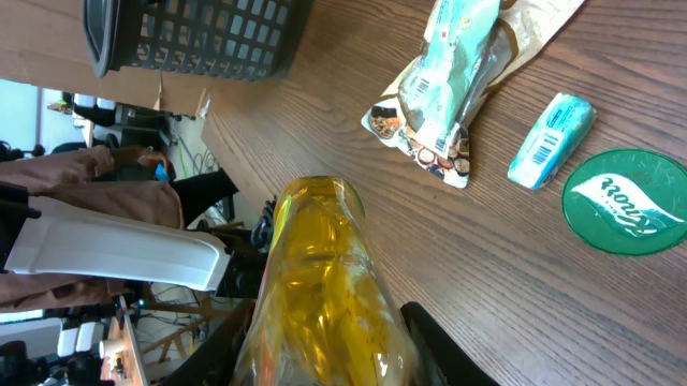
1. Give me the depth of the surface at 67,331. Tell me briefly.
Depth: 62.6in.
2. what depth is the surface at 166,325 at
Answer in a sentence.
The surface at 166,325 sits about 84.0in away.
3. 10in: is the surface at 159,65 farther than that from the camera? Return a boolean.
true
4. Which one is closer to the lens, the surface at 530,315 or the surface at 536,142, in this image? Answer in a sentence.
The surface at 536,142 is closer.
5. I'd like the distance from the camera to the surface at 187,25. Tell me briefly.
About 17.9in from the camera.
6. For this image, determine the depth of the surface at 75,86. Tell me briefly.
Estimated at 25.7in.
7. Determine the distance from the surface at 187,25 to the surface at 75,86. Tell me briefly.
Best guess: 14.2in.
